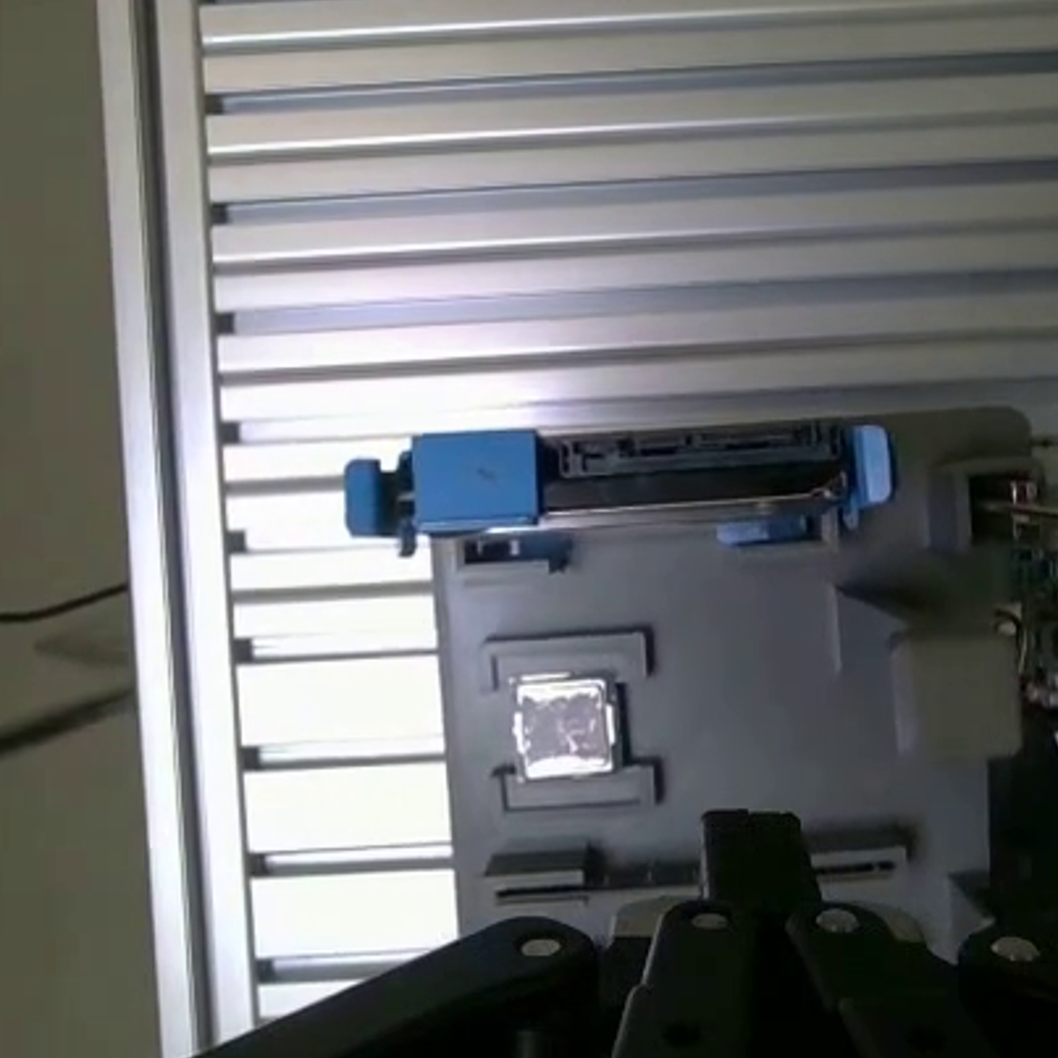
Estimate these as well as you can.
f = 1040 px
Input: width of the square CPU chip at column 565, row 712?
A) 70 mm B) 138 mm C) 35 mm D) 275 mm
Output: C
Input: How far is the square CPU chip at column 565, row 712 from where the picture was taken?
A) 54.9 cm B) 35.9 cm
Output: B
